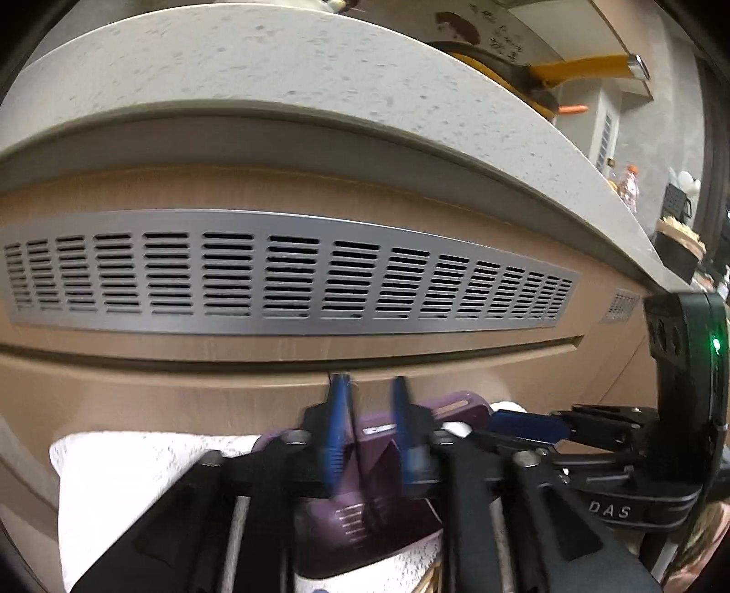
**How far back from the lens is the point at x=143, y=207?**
That's 106 mm.

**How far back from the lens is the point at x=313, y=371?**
That's 223 mm.

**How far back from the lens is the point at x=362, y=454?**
That's 173 mm.

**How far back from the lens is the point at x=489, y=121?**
That's 117 mm.

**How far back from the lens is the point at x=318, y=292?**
That's 170 mm.

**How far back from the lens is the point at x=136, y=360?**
That's 160 mm.

